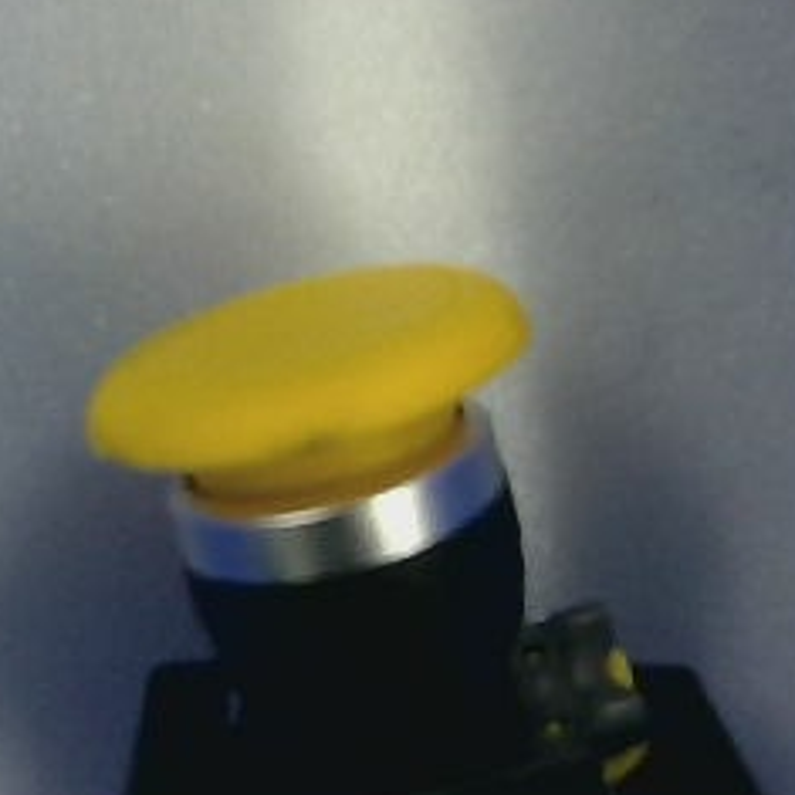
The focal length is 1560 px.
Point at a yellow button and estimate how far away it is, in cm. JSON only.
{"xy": [296, 390], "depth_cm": 13.6}
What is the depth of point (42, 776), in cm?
16.8
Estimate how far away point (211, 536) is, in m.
0.135
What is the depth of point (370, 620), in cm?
13.2
